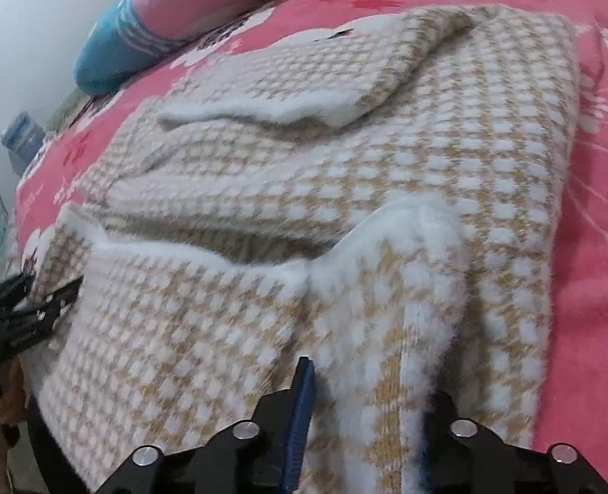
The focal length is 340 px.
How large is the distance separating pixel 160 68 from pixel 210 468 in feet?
2.713

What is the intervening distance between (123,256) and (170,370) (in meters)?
0.107

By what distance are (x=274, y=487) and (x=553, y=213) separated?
12.6 centimetres

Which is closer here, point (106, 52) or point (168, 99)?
point (168, 99)

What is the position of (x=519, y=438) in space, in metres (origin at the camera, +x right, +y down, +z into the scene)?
(0.069, 0.061, 0.081)

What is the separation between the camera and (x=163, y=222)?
0.205 meters

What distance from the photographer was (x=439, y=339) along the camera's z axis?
0.267 feet

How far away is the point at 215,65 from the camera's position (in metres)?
0.317

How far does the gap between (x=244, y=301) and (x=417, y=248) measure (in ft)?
0.287

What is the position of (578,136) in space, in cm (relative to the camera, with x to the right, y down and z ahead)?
(14.6, -6.7, 13.4)

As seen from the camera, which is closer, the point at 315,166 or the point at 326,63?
the point at 315,166

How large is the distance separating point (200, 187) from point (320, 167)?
7.5 centimetres

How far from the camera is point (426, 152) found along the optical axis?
13.5 centimetres

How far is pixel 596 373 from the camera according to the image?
0.291 ft

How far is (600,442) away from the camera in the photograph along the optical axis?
74 mm

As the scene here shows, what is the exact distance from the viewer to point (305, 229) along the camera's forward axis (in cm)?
14.1

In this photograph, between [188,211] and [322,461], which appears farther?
[188,211]

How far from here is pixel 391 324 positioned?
87 millimetres

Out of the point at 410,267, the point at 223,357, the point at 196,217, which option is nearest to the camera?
the point at 410,267

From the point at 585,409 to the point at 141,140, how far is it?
374mm

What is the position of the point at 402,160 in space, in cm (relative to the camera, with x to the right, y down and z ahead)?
(4.1, -3.7, 13.7)

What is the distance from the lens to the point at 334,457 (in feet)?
0.322

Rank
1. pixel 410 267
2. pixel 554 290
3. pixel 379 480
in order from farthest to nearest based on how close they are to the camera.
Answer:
pixel 554 290
pixel 410 267
pixel 379 480
